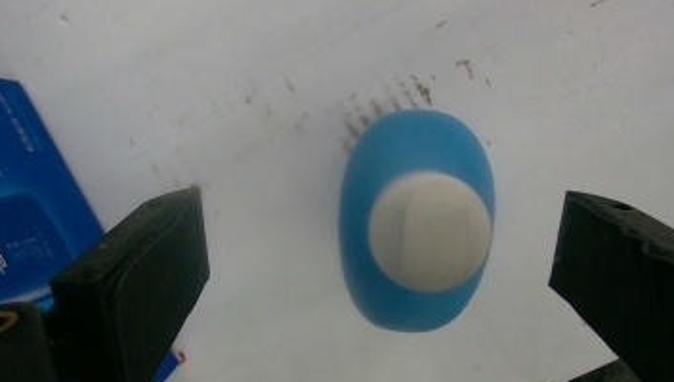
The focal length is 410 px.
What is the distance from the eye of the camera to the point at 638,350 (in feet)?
0.244

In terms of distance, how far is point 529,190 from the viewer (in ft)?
0.960

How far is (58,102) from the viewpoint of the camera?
0.997 feet

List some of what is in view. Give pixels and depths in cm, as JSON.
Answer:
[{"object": "bottle", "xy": [413, 151], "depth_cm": 12.8}, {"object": "white cap", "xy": [428, 232], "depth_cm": 10.2}]

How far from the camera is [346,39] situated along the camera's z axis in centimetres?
28.7

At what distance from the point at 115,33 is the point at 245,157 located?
13.1 centimetres

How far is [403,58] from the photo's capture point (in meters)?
0.286

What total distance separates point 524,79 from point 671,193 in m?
0.131

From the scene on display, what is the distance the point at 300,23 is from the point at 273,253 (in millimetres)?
167

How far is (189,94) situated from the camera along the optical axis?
298mm

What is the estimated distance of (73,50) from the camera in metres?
0.299

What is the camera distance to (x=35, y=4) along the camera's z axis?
0.971 feet

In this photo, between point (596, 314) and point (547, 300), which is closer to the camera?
point (596, 314)

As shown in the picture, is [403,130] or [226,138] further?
[226,138]

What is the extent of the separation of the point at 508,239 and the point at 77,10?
355 millimetres

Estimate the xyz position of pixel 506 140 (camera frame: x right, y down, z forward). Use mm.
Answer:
(119, -36, 289)

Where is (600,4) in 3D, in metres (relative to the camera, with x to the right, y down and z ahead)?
(0.178, -0.126, 0.274)

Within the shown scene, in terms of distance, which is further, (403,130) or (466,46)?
(466,46)
